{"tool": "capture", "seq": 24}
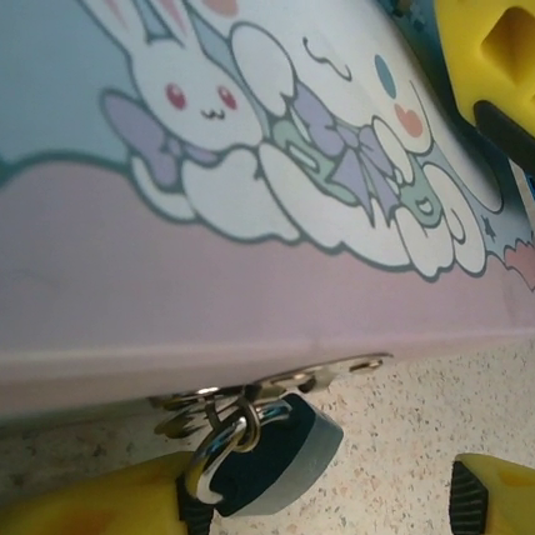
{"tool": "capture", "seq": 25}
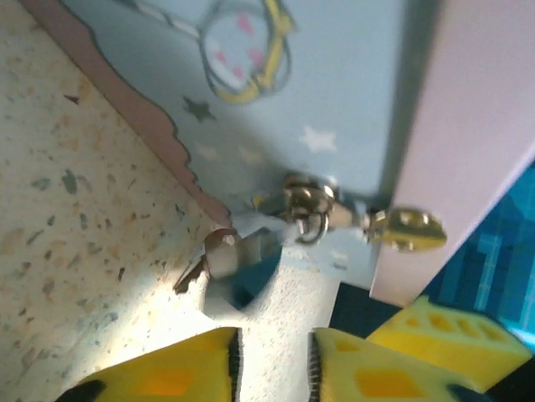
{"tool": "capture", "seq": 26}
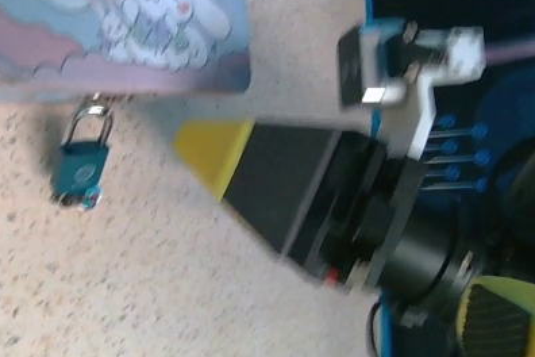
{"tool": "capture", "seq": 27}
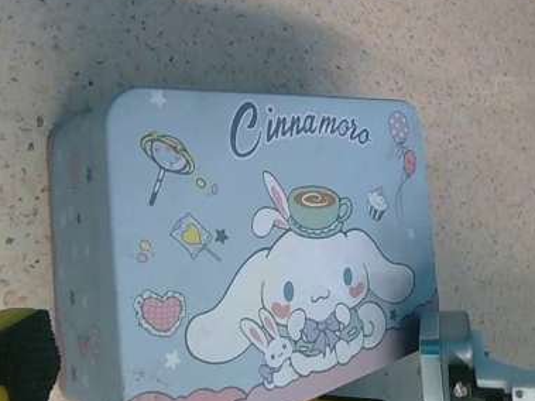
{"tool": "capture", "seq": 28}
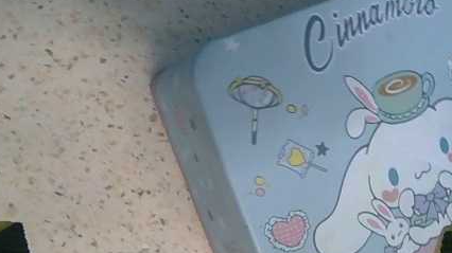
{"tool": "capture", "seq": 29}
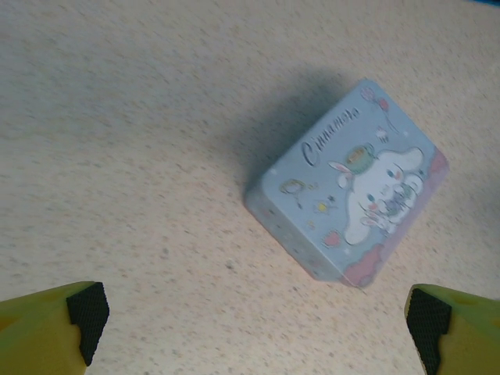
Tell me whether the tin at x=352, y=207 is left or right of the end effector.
right
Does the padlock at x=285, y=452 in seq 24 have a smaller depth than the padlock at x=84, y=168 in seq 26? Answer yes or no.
Yes.
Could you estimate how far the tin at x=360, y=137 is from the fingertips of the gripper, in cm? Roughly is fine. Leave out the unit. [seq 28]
10
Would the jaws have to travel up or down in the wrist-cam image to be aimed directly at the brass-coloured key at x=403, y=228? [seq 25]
up
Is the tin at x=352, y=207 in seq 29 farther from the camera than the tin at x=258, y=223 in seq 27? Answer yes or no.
Yes.
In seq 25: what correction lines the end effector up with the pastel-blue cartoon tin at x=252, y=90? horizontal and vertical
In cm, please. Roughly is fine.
left: 0, up: 7
